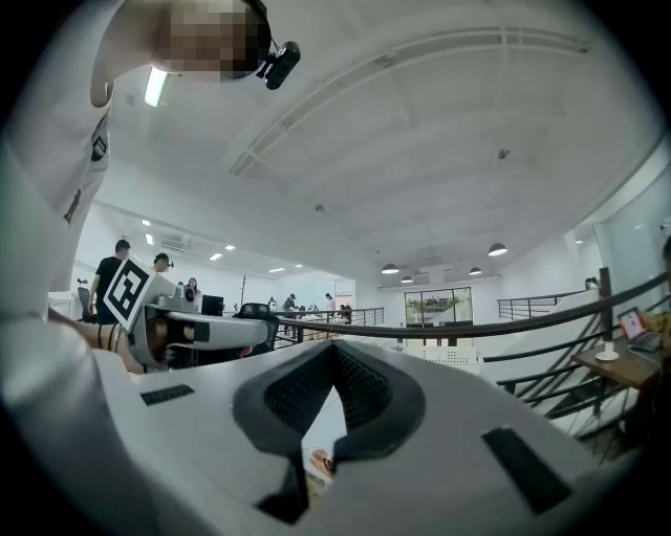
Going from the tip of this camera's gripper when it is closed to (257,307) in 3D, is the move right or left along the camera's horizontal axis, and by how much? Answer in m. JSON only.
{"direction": "left", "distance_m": 0.851}

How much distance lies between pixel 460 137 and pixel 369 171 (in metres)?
1.794

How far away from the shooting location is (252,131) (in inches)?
65.50

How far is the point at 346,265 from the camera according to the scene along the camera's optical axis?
5565 millimetres

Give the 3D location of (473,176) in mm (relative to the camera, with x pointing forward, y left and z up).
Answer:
(2478, -2944, 1879)

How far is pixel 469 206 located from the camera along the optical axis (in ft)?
11.007

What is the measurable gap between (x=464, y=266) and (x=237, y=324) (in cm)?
790.6

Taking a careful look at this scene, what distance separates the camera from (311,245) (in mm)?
4244

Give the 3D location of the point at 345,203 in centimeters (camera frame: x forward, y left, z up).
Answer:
(389.0, -23.1, 154.6)

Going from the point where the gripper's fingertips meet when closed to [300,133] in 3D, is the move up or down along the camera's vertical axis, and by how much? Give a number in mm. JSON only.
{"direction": "up", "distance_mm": 2081}

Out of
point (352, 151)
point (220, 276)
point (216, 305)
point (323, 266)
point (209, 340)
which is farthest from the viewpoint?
point (220, 276)

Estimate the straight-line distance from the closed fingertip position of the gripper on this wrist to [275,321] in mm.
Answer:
1722

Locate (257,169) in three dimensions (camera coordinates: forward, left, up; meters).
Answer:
(2.565, 1.517, 1.817)

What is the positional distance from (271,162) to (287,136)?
2.153 feet

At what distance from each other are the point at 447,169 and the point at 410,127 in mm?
1335

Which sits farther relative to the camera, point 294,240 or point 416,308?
point 416,308

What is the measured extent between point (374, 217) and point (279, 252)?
2.816m

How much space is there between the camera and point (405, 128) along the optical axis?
1824 millimetres

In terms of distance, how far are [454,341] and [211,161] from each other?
13.086 ft

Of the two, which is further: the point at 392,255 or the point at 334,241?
the point at 392,255

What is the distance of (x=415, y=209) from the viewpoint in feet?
12.799

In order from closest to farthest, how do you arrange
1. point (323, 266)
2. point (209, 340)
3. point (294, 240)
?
point (209, 340), point (294, 240), point (323, 266)

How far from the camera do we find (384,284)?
758.3cm

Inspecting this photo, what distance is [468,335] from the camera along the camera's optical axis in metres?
0.798

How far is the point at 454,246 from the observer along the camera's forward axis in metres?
5.446

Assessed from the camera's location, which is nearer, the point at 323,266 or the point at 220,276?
the point at 323,266

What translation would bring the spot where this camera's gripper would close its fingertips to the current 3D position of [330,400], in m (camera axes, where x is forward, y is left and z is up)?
(0.480, 0.019, -0.578)
